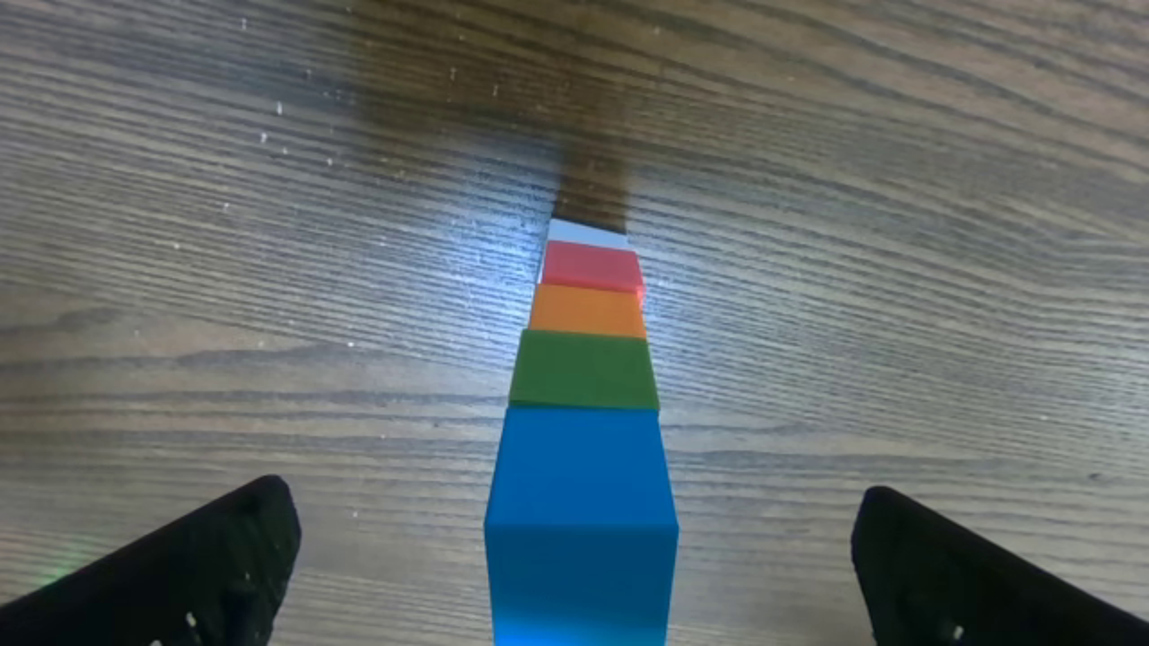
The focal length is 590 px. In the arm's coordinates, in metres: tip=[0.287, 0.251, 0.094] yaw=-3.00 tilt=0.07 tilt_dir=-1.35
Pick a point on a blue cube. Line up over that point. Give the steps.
Blue cube: pixel (582, 512)
Spot straight below the gripper: (573, 509)
Error right in the picture ≈ 0.001 m
Error up in the picture ≈ 0.008 m
Picture right, in the arm's axes = (cos(yaw), sin(yaw)) = (cos(-3.00), sin(-3.00)) = (-0.990, -0.141)
Picture up, in the arm's axes = (-sin(yaw), cos(yaw)) = (0.141, -0.990)
Move = error right × picture right + error up × picture up = 0.001 × (-0.990, -0.141) + 0.008 × (0.141, -0.990) = (0.000, -0.008) m
Goal = tip + move = (0.287, 0.251) + (0.000, -0.008) = (0.287, 0.243) m
Distance to move = √(0.000² + (-0.008)²) = 0.008 m
Already lined up (within 0.02 m)? 0.008 < 0.02, so yes
